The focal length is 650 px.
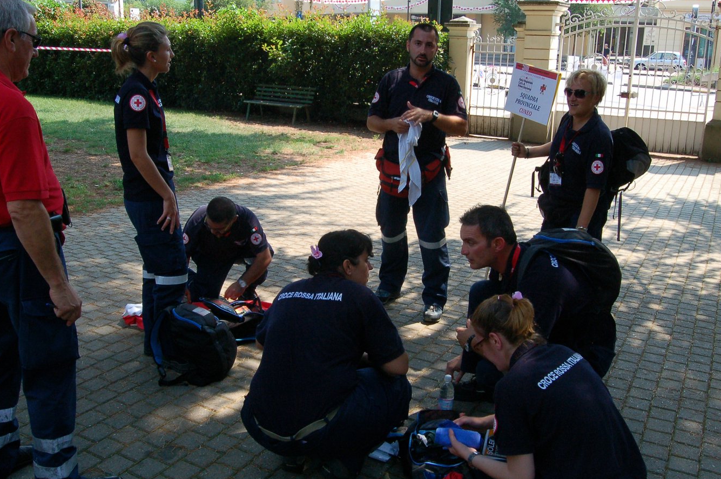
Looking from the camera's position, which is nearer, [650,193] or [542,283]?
[542,283]

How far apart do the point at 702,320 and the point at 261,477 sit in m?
3.94

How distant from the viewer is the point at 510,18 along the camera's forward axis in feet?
128

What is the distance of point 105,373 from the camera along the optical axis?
4.15m

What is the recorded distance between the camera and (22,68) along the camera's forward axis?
2.79 m

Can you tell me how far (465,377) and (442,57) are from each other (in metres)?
11.3

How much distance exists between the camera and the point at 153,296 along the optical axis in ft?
13.3

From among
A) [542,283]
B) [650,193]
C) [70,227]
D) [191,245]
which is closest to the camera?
[542,283]

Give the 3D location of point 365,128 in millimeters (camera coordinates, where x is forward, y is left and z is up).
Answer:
(15686, -118, 2721)

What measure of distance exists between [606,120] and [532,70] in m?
8.75

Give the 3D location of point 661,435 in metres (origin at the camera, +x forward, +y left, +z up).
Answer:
(3.61, -1.68, -1.09)

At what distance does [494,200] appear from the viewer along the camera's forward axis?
30.2ft

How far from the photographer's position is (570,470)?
96.3 inches

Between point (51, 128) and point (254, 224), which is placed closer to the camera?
point (254, 224)

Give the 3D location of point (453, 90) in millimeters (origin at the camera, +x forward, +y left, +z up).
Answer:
(4986, -721, 1160)

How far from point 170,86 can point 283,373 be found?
17.6m

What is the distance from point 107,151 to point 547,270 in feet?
34.4

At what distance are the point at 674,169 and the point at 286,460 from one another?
35.5ft

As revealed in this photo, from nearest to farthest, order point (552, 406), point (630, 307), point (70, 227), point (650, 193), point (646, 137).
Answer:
point (552, 406) → point (630, 307) → point (70, 227) → point (650, 193) → point (646, 137)

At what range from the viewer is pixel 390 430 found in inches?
127

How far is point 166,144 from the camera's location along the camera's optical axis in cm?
389

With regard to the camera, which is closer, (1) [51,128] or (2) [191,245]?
(2) [191,245]

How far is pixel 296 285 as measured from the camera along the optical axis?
303 cm
